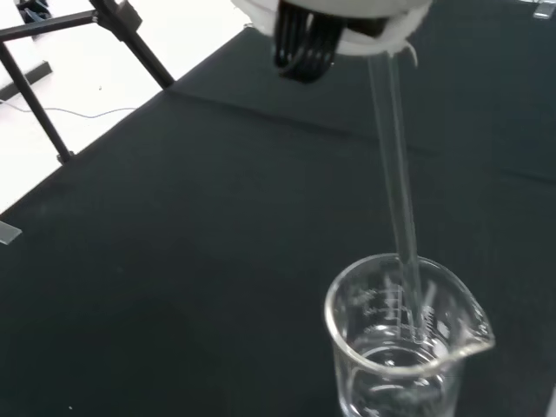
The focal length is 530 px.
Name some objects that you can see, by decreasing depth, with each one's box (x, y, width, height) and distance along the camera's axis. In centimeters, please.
- black metal stand: [0, 0, 174, 163]; 59.6 cm
- clear glass beaker: [325, 254, 169, 163]; 22.5 cm

